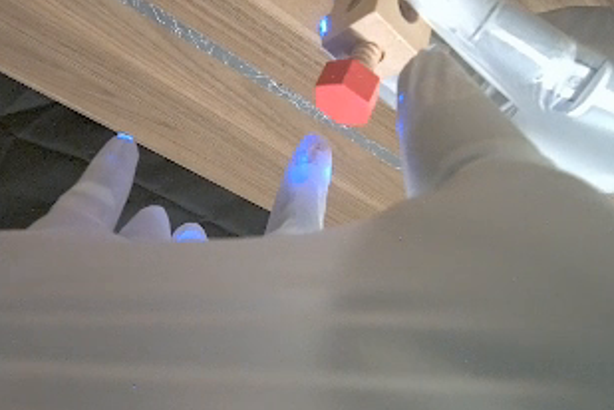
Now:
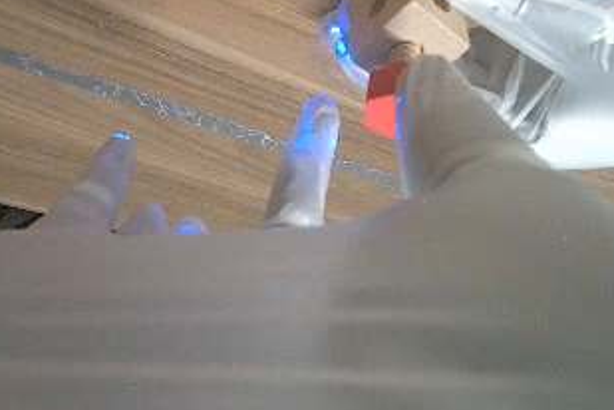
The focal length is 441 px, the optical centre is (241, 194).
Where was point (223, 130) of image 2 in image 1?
[233, 65]
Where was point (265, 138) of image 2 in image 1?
[272, 83]
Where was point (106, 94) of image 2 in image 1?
[126, 2]
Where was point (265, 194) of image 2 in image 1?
[266, 137]
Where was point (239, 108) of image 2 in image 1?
[250, 47]
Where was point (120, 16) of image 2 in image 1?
out of view
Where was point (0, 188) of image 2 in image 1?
[22, 67]
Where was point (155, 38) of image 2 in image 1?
out of view
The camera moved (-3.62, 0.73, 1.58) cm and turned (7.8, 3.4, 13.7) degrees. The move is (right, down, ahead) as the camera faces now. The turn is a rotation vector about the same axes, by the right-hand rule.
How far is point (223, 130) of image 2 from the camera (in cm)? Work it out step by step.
Match in image 1: (233, 65)
Lens distortion: small, but non-square pixels can throw off triangulation
Estimated depth ≈ 41.6 cm
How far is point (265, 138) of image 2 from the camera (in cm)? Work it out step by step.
Match in image 1: (272, 83)
Lens distortion: small, but non-square pixels can throw off triangulation
Estimated depth ≈ 42.4 cm
